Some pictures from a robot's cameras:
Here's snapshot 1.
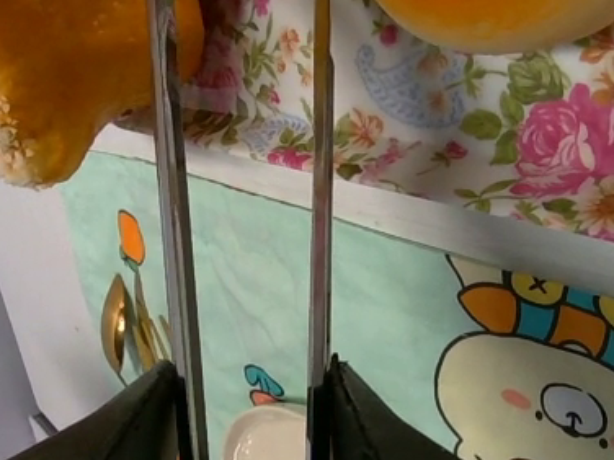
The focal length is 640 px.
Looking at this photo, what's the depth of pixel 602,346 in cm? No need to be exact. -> The camera is 17 cm from pixel 602,346.
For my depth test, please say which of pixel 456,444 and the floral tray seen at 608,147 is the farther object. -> Pixel 456,444 is farther.
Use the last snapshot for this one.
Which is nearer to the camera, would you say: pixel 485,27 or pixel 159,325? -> Should be pixel 485,27.
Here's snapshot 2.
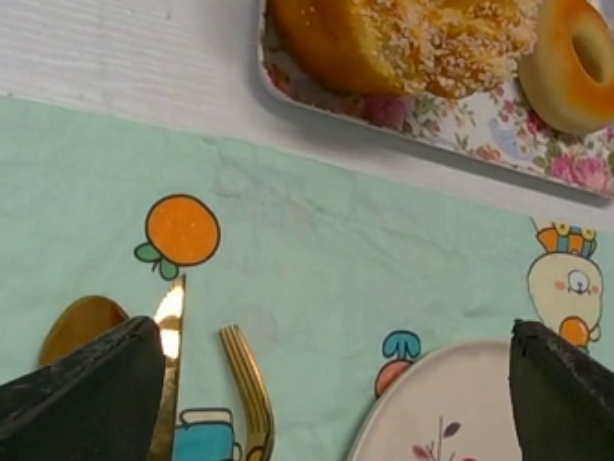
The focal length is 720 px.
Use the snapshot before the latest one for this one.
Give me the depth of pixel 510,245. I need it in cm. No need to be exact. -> I'd say 18 cm.
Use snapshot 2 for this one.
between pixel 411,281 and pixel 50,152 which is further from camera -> Pixel 411,281 lies farther out.
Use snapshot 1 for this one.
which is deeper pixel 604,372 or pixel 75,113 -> Pixel 75,113 lies farther out.
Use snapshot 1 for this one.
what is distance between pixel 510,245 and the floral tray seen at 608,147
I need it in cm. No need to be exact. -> ~4 cm
